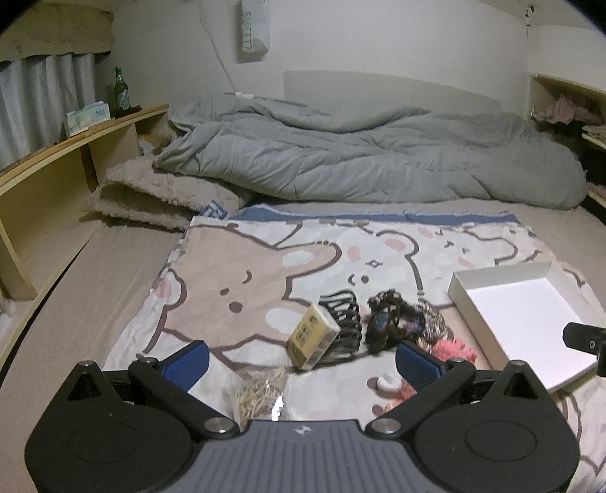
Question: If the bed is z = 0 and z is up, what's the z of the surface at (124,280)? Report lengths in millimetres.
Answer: 0

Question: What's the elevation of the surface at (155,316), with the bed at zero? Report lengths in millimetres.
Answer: 20

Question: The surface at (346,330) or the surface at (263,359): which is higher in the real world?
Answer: surface at (346,330)

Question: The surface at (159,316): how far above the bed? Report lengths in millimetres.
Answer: 16

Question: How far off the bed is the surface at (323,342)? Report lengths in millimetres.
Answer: 46

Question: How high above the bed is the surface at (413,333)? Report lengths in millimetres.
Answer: 32

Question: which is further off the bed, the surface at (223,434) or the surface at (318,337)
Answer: surface at (223,434)

